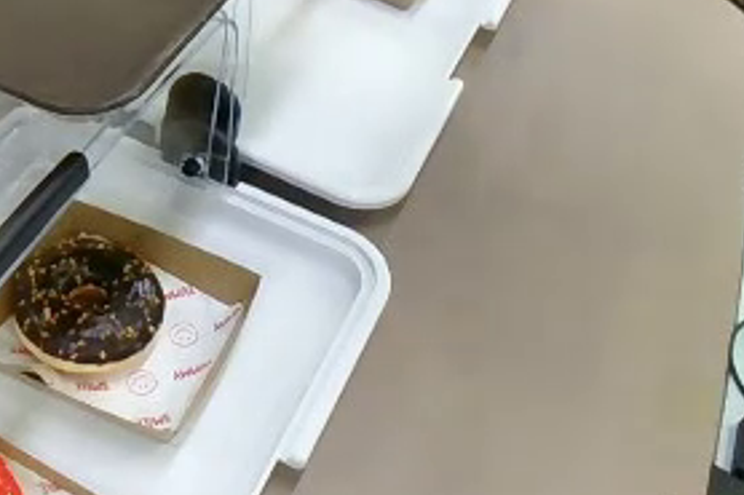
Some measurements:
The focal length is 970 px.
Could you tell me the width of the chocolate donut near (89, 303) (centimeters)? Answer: 9
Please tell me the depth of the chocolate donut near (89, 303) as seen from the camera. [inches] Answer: 22
